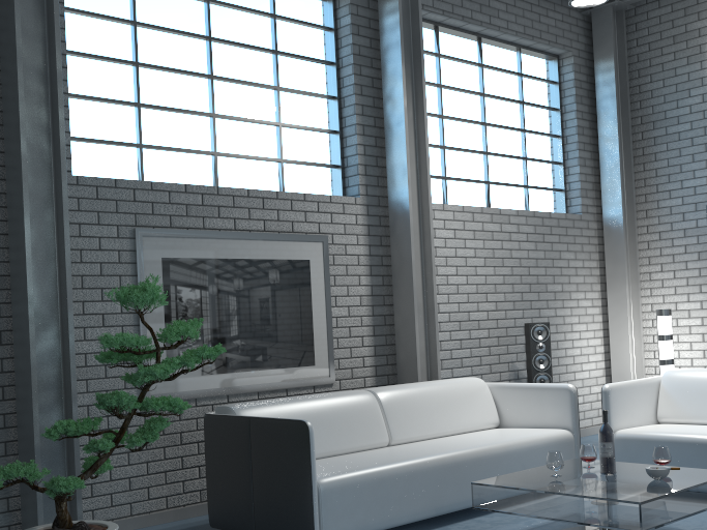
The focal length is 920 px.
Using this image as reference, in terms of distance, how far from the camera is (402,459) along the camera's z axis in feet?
15.6

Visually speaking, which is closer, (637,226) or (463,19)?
(463,19)

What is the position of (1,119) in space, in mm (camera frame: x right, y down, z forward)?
(-1846, -762, 4796)

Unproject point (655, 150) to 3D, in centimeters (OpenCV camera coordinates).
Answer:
(274, -103, 852)

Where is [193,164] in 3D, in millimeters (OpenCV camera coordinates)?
(-1020, -640, 5838)

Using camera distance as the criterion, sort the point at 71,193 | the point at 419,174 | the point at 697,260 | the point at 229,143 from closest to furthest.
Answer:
the point at 71,193 → the point at 229,143 → the point at 419,174 → the point at 697,260

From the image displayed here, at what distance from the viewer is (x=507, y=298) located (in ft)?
25.0

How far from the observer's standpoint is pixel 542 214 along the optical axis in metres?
8.07

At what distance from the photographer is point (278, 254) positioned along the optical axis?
19.6ft

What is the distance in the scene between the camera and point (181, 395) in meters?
5.37

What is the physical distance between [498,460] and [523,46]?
14.5 ft

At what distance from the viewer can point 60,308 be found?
15.4 feet

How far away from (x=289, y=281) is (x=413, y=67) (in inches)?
74.2

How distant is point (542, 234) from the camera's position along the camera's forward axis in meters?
8.04

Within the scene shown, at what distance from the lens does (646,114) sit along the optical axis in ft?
28.2

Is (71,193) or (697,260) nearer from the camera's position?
(71,193)

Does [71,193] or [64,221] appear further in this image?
[71,193]

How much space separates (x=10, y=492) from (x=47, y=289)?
3.51 ft

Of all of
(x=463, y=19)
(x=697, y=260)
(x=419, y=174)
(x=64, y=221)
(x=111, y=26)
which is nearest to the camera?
(x=64, y=221)

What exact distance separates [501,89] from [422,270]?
231 centimetres

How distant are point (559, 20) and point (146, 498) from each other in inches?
225

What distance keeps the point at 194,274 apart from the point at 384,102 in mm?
2036

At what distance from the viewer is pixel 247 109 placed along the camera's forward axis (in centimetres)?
618
